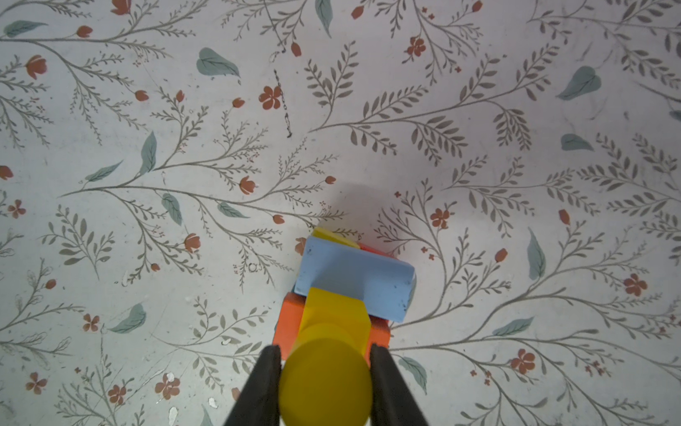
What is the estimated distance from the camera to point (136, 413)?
19.1 cm

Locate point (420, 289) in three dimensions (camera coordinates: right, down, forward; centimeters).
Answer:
(5.4, 4.9, 19.8)

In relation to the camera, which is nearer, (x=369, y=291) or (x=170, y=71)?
(x=369, y=291)

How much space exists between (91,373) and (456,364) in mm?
252

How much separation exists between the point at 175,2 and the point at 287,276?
0.20 metres

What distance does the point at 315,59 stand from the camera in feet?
0.64

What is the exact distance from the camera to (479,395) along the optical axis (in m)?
0.20

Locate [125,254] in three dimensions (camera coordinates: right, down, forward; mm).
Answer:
(-152, 27, 190)

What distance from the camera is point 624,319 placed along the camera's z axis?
204 mm

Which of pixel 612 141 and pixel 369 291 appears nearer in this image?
pixel 369 291

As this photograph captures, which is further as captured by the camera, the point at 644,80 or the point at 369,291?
the point at 644,80

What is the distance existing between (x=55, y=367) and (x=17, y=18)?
0.774 ft

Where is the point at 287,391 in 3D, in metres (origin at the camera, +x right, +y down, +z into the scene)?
(-0.017, 0.052, 0.089)

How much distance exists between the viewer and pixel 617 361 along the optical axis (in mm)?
203

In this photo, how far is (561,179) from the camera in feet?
0.66

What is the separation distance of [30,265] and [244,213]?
15.6 centimetres

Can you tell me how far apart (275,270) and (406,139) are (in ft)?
0.41

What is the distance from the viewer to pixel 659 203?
204 millimetres

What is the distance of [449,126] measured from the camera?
0.20 m

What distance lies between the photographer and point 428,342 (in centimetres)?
19.9

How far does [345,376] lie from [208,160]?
6.38 inches
